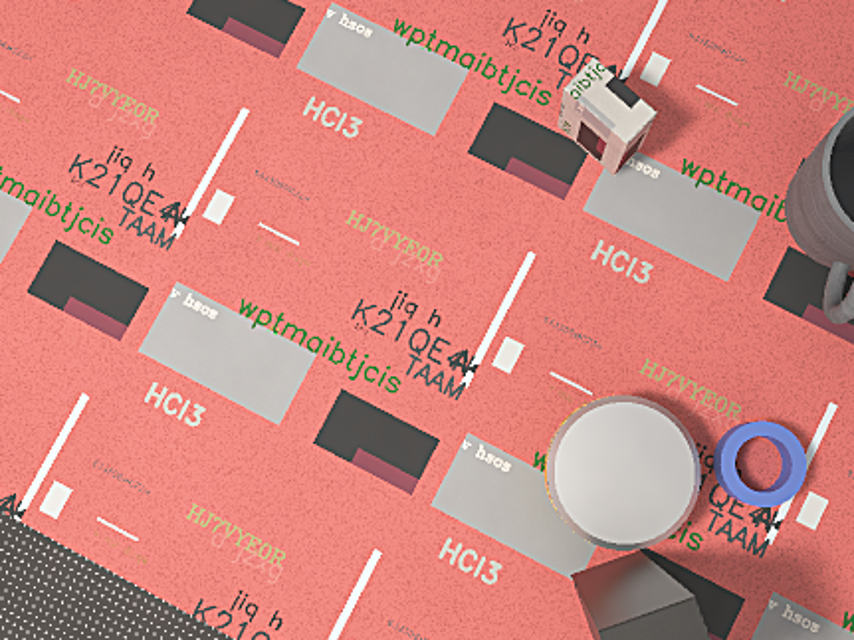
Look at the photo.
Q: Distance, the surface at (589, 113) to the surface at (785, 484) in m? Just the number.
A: 0.23
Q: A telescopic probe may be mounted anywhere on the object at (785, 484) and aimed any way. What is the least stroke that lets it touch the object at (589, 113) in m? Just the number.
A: 0.17
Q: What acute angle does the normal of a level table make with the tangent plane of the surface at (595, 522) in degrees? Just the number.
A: 89
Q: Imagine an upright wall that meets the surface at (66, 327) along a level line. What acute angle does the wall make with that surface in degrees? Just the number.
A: 90
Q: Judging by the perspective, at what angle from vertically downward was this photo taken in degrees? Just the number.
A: 9
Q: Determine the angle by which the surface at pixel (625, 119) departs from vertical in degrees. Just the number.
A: 90
